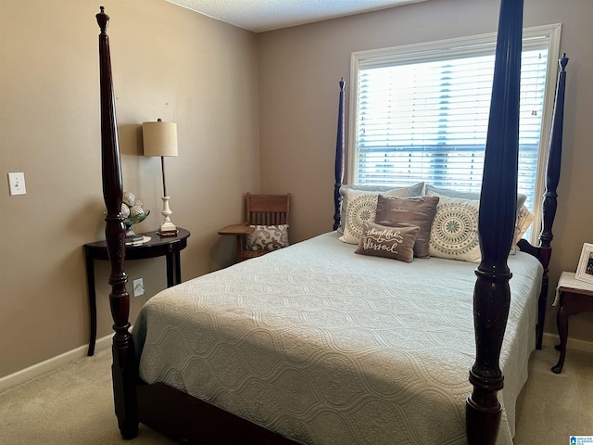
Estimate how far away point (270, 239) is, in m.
3.521
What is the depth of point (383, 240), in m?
2.475
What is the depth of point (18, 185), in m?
2.219
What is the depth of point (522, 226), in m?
2.564
